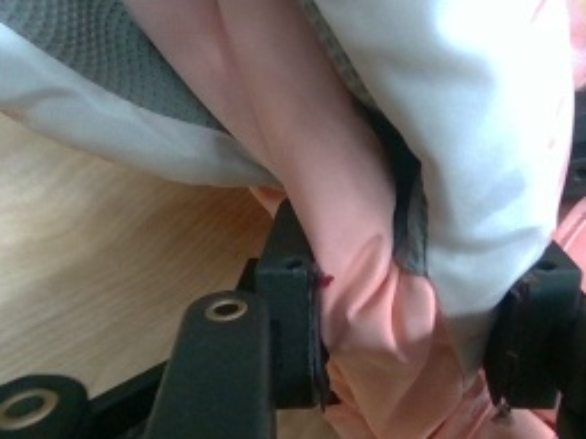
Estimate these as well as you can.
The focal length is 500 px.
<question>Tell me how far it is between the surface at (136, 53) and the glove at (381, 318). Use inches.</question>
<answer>2.5 in</answer>
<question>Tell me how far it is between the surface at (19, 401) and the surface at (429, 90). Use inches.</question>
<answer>2.4 in</answer>
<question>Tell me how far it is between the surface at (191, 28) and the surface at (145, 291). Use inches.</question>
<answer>3.3 in</answer>
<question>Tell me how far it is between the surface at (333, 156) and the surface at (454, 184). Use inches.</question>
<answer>0.8 in</answer>
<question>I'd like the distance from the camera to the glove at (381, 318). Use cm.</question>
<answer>7.8 cm</answer>
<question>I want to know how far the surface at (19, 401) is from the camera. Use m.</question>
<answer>0.062 m</answer>
